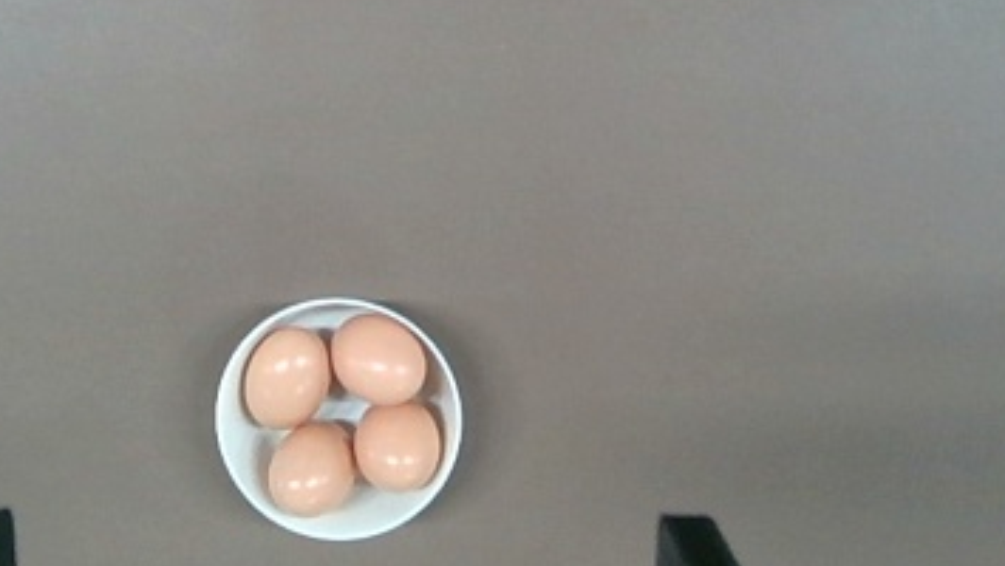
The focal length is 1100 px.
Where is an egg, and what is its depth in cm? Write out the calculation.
Pixel: (287, 369)
Opposite edges: (287, 329), (287, 425)
Apparent size = 425 - 329 = 96 px
Actual size ≈ 4.6 cm
Distance from the camera = focal length × actual size / apparent size = 1100 × 4.6 / 96 = 52.7 cm
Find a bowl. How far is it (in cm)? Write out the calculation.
Pixel: (375, 510)
Opposite edges: (216, 418), (460, 418)
Apparent size = 460 - 216 = 244 px
Actual size ≈ 12.0 cm
Distance from the camera = focal length × actual size / apparent size = 1100 × 12.0 / 244 = 54.1 cm
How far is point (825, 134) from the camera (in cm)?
55.6
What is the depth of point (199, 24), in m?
0.563
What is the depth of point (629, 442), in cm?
56.8
